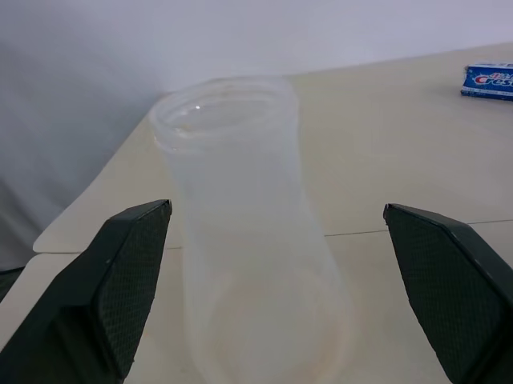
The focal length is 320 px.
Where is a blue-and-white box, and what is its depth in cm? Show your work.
Pixel: (489, 80)
Edge pixels: (486, 97), (488, 62)
Span in the image = √((488 - 486)² + (97 - 62)²) = 35 px
Physical span ≈ 3.8 cm
Depth = focal length · physical span / span in the image = 320 · 3.8 / 35 = 34.7 cm
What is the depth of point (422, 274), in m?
0.080
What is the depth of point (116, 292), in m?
0.063
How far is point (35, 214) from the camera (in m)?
0.824
